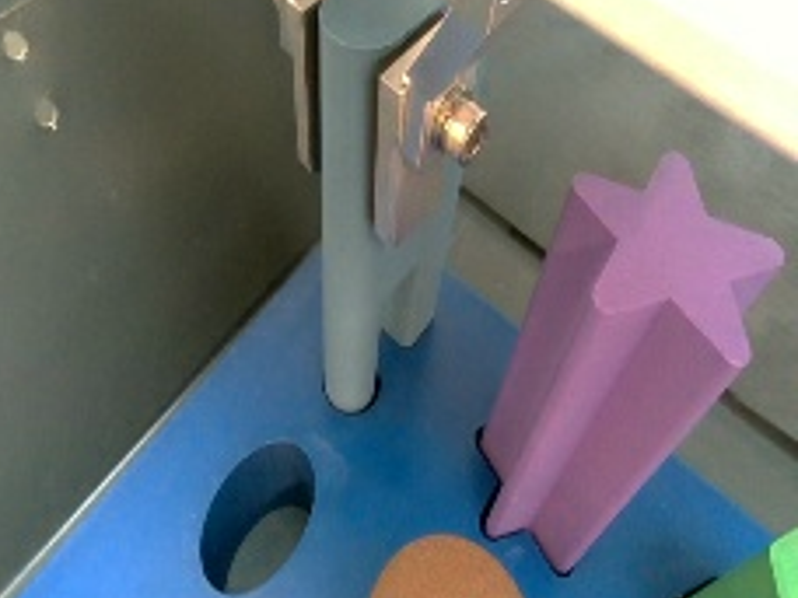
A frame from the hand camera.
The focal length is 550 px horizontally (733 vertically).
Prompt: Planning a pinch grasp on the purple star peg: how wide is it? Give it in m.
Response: 0.054

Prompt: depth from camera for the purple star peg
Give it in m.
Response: 0.118

